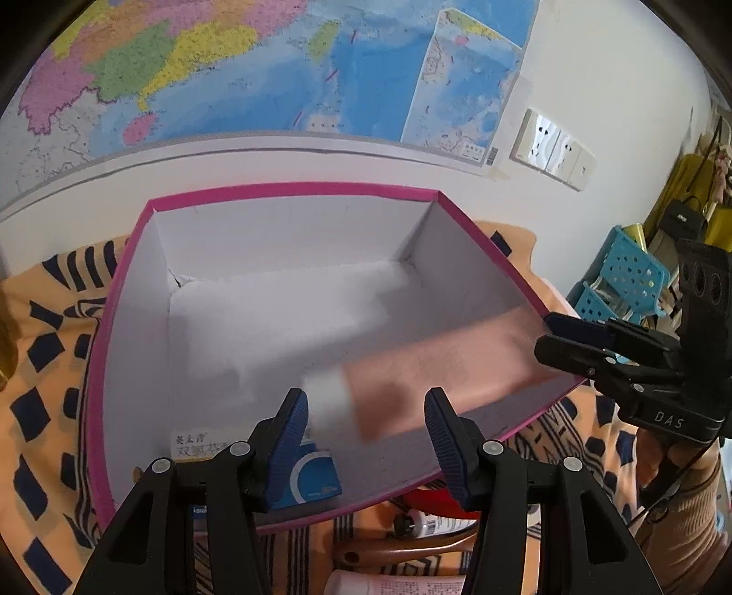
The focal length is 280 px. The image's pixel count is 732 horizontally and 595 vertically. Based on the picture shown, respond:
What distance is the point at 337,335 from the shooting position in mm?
260

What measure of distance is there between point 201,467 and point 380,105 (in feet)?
1.033

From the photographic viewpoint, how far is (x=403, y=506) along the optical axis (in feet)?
0.559

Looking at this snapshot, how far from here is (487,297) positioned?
9.66 inches

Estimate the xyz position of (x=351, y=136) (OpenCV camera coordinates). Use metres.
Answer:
(-0.017, -0.191, 0.244)

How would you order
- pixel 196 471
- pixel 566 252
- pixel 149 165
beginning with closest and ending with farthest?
pixel 196 471 < pixel 149 165 < pixel 566 252

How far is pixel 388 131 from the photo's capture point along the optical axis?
251mm

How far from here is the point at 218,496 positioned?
5.2cm

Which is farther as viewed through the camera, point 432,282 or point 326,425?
point 432,282

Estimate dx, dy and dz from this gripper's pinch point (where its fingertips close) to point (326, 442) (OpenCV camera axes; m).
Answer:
(-0.030, 0.054, 0.063)

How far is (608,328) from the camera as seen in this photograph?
0.146 m

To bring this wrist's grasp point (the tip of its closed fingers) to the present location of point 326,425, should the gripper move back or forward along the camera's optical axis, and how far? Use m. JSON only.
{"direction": "forward", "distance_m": 0.072}

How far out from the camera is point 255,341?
0.767 ft

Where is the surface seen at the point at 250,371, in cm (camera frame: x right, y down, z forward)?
(-9.6, 4.1, 21.5)

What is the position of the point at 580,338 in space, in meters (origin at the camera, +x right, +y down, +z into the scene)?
(0.154, 0.012, 0.161)

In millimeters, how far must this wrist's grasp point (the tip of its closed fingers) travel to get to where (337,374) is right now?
107

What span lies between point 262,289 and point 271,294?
1.2 cm

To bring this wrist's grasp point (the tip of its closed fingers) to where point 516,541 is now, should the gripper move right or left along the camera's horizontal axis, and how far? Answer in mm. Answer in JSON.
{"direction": "right", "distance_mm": 32}

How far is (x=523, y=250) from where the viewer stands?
1.404 ft

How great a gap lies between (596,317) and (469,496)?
36.44 inches

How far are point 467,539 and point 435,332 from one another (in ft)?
0.671

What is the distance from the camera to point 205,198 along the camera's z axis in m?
0.193

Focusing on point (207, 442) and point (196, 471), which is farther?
point (207, 442)

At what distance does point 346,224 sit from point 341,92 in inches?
5.55

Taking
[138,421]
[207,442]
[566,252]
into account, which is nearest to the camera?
[138,421]

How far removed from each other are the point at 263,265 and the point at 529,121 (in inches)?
15.72
